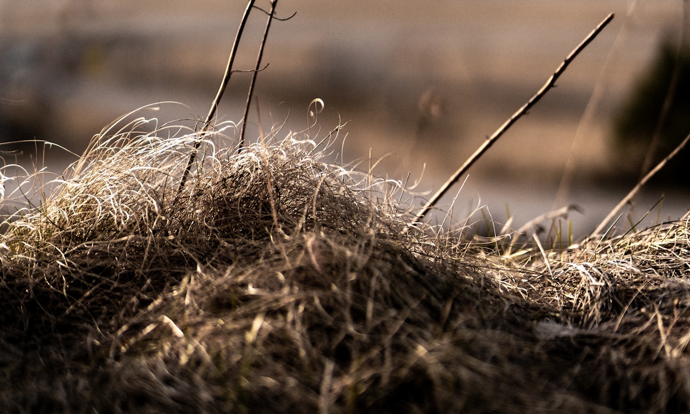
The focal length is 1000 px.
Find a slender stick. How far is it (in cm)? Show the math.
Position in the image: (510, 121)
Edges: (413, 222), (611, 13)
Size in the image = sqrt((611 - 413)^2 + (222 - 13)^2) = 288 px
Actual size: about 28.0 cm
Distance from the camera = focal length * actual size / size in the image = 1000 * 28.0 / 288 = 97.2 cm
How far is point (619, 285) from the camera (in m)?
0.83
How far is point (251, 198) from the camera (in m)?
0.88
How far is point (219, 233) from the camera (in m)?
0.84
